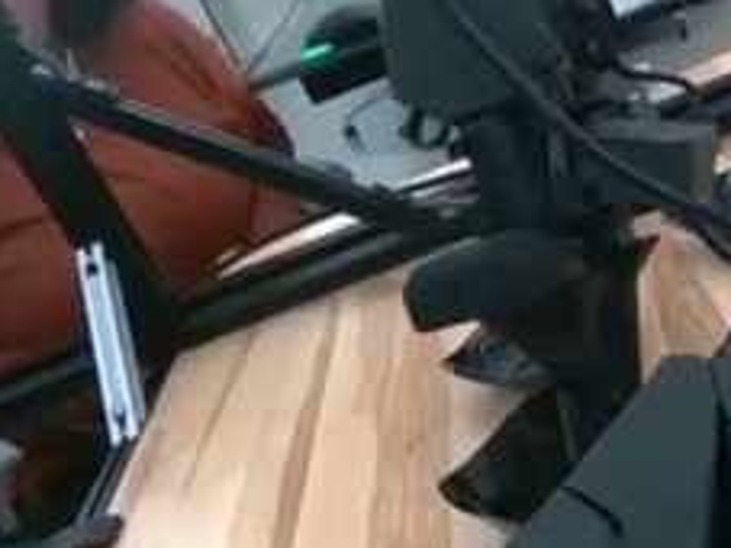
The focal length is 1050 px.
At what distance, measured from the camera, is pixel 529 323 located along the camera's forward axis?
0.423 m

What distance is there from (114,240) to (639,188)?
52.2cm

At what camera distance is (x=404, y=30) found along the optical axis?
397 mm

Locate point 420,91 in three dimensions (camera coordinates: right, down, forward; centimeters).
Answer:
(2.2, -7.0, 40.5)

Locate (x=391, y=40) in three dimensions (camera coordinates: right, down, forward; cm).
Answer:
(1.1, -8.9, 40.1)

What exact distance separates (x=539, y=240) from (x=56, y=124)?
47.2cm

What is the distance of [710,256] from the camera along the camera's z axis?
620mm

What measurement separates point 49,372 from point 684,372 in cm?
86.3

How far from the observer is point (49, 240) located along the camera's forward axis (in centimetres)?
98.3

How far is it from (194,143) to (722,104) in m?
0.397

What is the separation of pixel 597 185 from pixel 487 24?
0.263ft

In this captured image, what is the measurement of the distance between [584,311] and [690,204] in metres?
0.063

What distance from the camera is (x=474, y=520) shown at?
508 millimetres

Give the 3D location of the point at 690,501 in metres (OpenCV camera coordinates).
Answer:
(0.023, 0.016, 0.071)

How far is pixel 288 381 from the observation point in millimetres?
746

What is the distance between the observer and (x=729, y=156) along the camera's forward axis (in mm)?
719

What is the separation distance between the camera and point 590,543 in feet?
0.217

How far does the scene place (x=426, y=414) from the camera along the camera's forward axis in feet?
2.035
